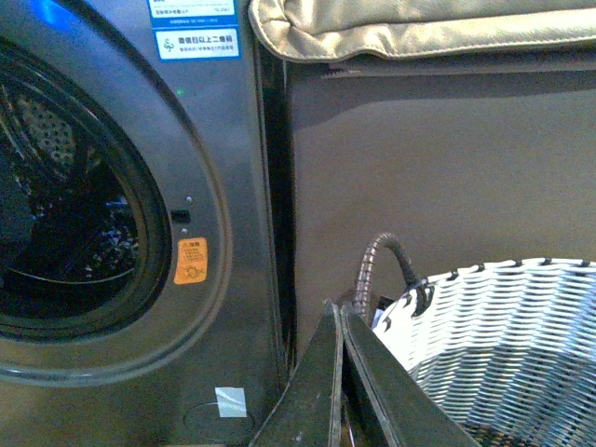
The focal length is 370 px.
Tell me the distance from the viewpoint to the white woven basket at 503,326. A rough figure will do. The white woven basket at 503,326 sits about 418 mm away.
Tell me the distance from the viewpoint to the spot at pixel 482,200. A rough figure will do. The spot at pixel 482,200 sits about 381 mm away.
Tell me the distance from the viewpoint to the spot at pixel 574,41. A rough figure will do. The spot at pixel 574,41 sits about 277 mm away.
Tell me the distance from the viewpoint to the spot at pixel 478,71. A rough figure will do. The spot at pixel 478,71 sits about 318 mm away.
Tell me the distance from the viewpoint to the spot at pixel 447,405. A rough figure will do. The spot at pixel 447,405 sits about 482 mm away.
